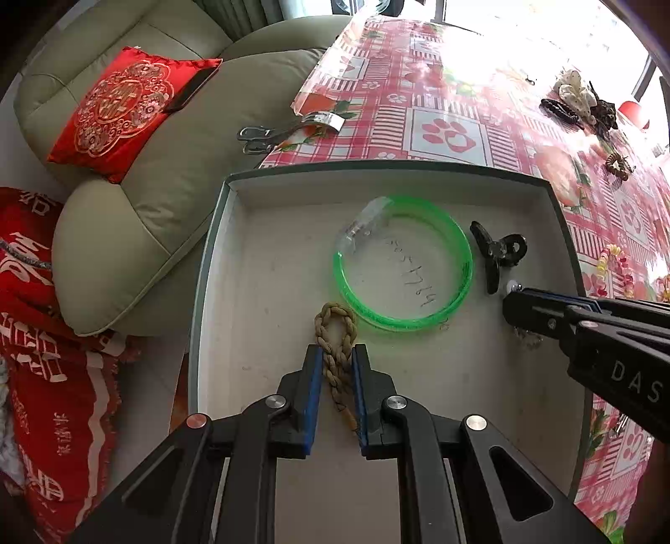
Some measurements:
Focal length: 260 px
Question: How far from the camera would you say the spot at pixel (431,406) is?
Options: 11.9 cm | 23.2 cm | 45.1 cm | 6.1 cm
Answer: 11.9 cm

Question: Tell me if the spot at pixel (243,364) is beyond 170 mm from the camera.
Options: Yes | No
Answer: No

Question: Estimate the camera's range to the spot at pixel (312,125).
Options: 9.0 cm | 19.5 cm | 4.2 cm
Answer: 19.5 cm

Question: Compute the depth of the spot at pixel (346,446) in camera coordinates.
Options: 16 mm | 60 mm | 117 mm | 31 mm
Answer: 117 mm

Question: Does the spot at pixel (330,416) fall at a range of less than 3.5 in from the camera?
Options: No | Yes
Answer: No

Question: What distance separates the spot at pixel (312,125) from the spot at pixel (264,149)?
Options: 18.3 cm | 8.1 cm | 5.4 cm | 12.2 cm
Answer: 5.4 cm

